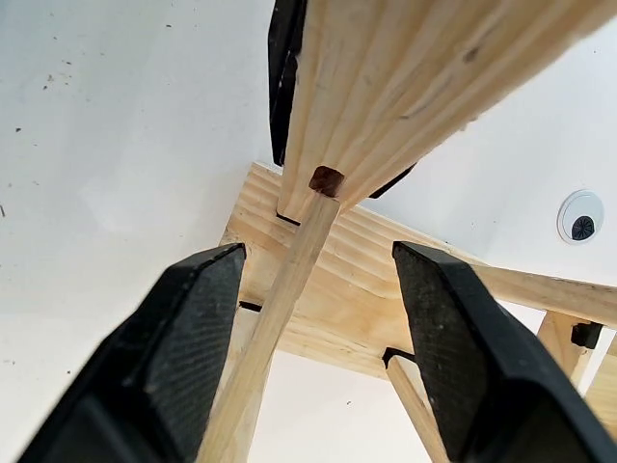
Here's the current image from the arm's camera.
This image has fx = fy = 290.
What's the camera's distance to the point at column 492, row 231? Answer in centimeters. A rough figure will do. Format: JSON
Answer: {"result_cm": 28}
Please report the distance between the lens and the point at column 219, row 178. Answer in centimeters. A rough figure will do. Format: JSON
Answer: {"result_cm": 23}
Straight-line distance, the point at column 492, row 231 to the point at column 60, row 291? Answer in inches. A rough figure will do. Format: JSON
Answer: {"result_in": 15}
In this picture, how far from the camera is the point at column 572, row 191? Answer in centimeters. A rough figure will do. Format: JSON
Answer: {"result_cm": 29}
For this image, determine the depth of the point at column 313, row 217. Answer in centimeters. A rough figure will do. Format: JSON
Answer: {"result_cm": 10}
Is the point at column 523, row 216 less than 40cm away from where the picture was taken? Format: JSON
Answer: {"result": true}
